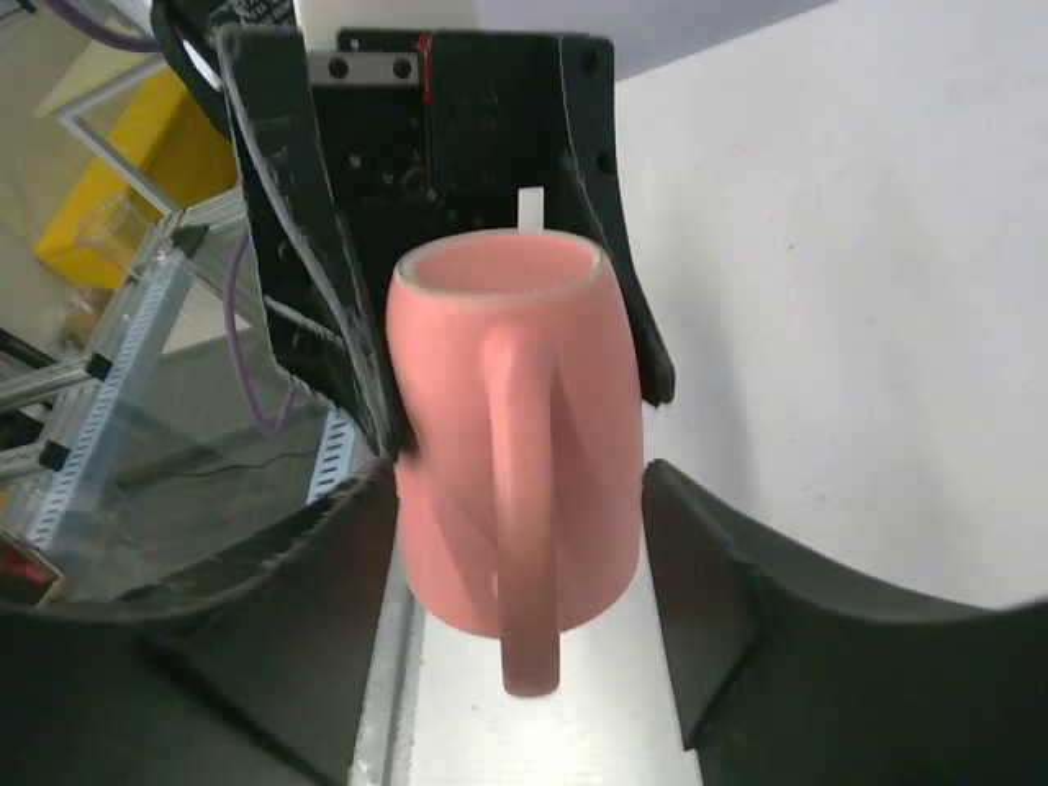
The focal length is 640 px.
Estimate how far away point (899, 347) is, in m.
0.385
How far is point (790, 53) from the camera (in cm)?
57.6
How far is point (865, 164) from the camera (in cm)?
47.1
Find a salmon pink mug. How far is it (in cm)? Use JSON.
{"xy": [508, 326], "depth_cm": 14.6}
